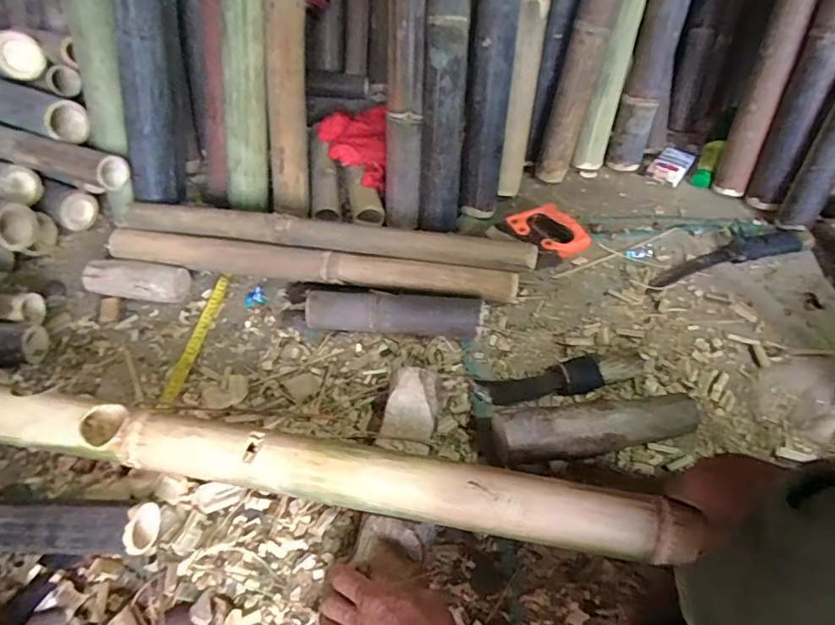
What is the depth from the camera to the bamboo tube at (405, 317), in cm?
78.1
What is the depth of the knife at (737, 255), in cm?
86.7
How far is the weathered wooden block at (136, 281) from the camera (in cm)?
85.7
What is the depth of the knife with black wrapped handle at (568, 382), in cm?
72.7
